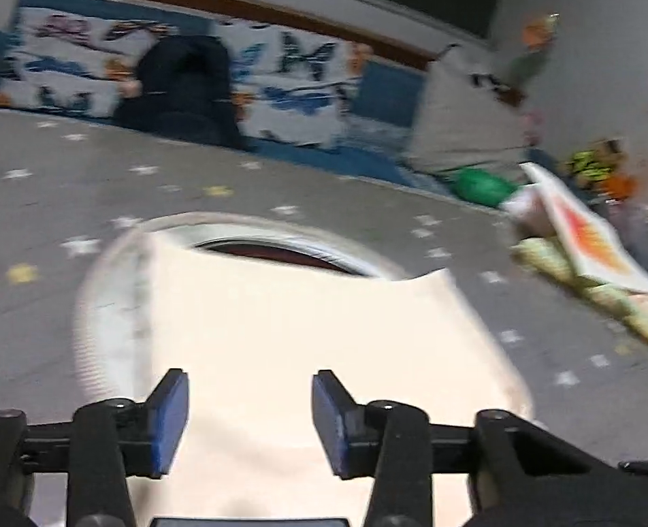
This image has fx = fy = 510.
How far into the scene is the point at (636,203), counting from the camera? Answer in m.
1.789
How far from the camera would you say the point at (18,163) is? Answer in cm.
40.7
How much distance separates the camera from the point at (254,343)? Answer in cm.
32.5
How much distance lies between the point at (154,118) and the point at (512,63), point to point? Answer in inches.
82.7
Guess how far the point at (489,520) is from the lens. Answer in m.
0.061
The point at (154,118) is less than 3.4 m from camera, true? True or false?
true
